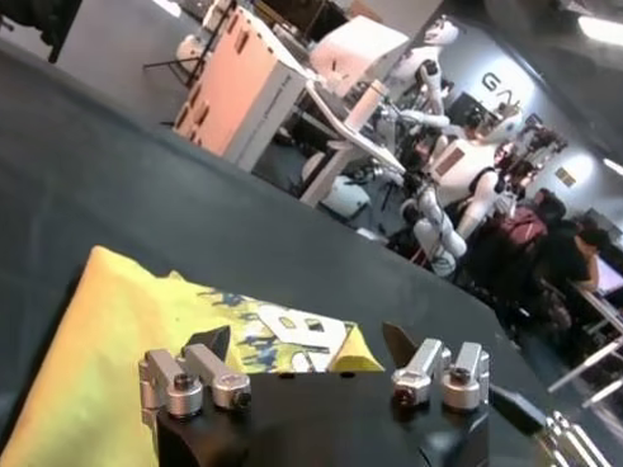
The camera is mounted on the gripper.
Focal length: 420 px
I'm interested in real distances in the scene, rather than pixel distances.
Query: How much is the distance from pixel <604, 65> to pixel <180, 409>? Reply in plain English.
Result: Roughly 7.93 m.
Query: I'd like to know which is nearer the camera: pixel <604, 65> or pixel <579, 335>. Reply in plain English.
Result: The closer one is pixel <579, 335>.
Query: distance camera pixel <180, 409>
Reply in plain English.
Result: About 0.14 m.
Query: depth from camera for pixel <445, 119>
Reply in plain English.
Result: The camera is 2.83 m from pixel <445, 119>.
